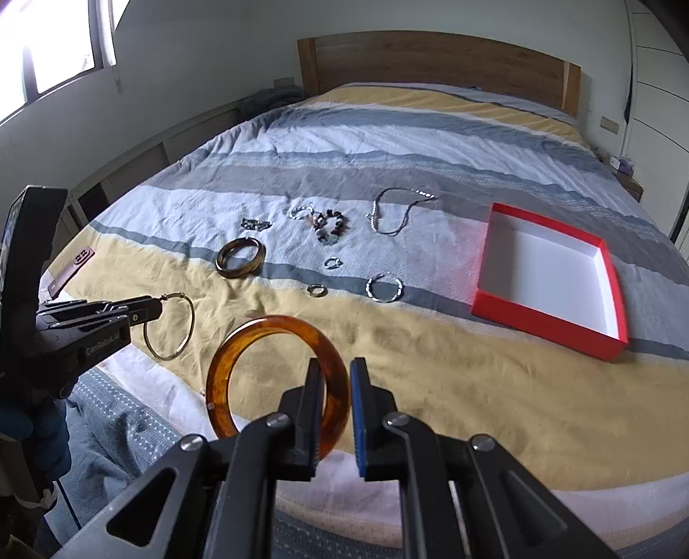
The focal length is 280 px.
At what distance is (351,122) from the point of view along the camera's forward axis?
96.2cm

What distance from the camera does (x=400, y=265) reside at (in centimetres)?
33.9

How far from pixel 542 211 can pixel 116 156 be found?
1.692m

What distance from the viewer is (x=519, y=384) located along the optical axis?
8.45 inches

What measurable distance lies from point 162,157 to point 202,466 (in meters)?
1.747

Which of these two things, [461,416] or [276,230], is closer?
[461,416]

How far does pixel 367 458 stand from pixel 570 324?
275 millimetres

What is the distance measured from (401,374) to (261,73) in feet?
7.528

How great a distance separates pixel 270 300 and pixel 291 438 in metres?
0.265

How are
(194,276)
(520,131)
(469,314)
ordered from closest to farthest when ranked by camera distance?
(469,314)
(194,276)
(520,131)

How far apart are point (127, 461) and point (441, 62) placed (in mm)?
2010

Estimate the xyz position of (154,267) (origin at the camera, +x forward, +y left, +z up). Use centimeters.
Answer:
(38.0, 30.8, 2.3)

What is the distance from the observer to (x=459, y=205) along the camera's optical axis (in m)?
0.439

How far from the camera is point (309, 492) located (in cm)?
16.4

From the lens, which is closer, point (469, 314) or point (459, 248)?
point (469, 314)

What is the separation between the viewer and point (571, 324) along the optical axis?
0.215 metres

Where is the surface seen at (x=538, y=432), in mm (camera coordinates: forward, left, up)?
(177, -174, -132)

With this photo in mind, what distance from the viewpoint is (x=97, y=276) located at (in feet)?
1.232

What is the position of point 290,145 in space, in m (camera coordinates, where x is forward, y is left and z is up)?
(0.773, 0.160, 0.410)

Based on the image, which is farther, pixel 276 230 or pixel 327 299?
pixel 276 230

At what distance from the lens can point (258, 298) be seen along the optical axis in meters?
0.326

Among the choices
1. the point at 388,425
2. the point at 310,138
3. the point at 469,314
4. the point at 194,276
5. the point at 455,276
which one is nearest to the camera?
the point at 388,425

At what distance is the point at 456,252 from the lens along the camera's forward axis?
357 millimetres
